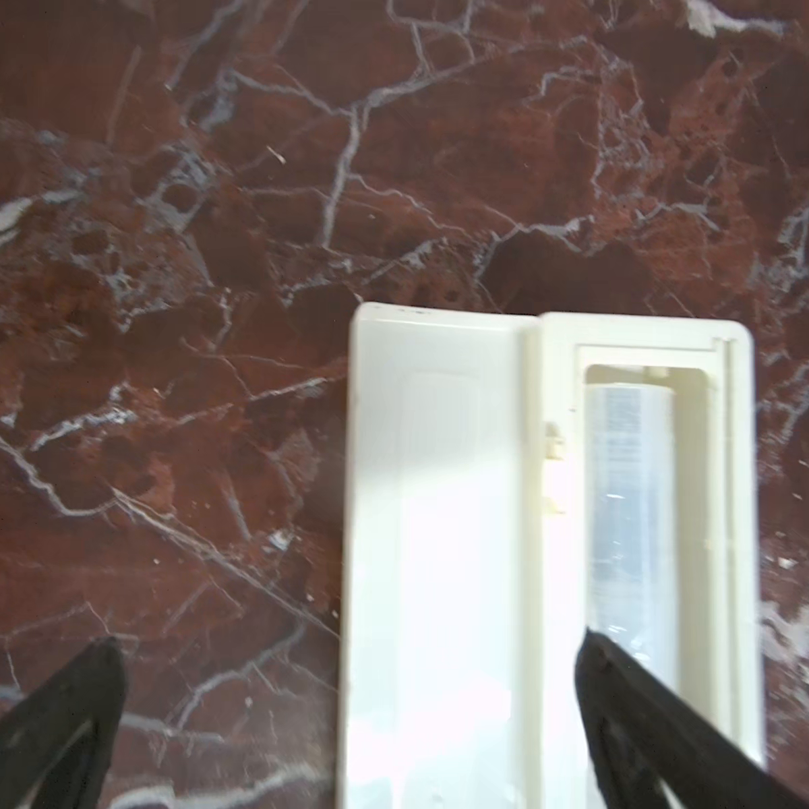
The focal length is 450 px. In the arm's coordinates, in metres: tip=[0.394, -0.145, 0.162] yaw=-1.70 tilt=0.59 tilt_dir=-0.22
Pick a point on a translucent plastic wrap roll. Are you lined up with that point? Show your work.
Translucent plastic wrap roll: at (627, 411)
Spot straight below the gripper: (331, 538)
Offset right in the image ≈ 0.122 m
Offset up in the image ≈ 0.058 m
Image right, in the arm's axes = (cos(yaw), sin(yaw)) = (cos(-1.70), sin(-1.70)) = (-0.129, -0.992)
Image up, in the arm's axes = (-sin(yaw), cos(yaw)) = (0.992, -0.129)
Move = offset right × image right + offset up × image up = 0.122 × (-0.129, -0.992) + 0.058 × (0.992, -0.129) = (0.042, -0.129) m
Goal = tip + move = (0.394, -0.145) + (0.042, -0.129) = (0.436, -0.274) m
Distance to move = √(0.042² + (-0.129)²) = 0.136 m
Lined up (within 0.02 m)? 0.136 ≥ 0.02, so no
